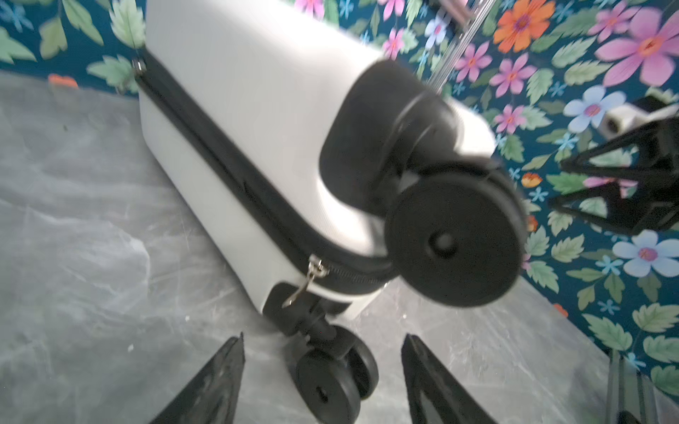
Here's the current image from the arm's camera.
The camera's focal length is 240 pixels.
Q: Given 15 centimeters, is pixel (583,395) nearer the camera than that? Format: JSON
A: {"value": false}
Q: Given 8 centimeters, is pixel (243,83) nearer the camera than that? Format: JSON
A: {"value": false}
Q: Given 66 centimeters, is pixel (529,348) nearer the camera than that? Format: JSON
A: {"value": true}
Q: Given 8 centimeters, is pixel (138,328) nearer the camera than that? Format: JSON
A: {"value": false}
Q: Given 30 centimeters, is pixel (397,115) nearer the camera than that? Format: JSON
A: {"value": true}
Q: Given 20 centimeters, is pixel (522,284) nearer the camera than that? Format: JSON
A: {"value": false}
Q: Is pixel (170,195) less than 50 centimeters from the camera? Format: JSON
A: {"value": true}
